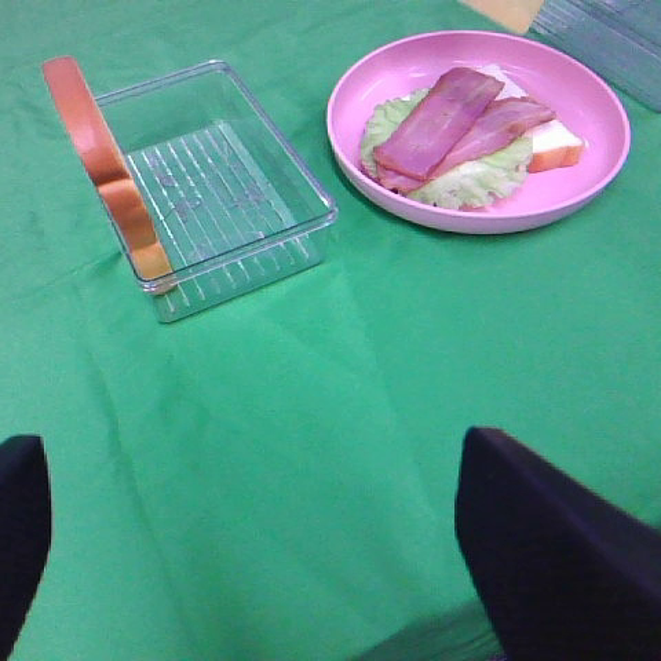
Q1. What's the left-right, up-down, front-back correction to get the jaws on the toy bread slice located at column 95, row 145? Measure in inches. Format: JSON Count left and up and forward as positive.
A1. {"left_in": 3.1, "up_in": 0.8, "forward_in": 10.5}

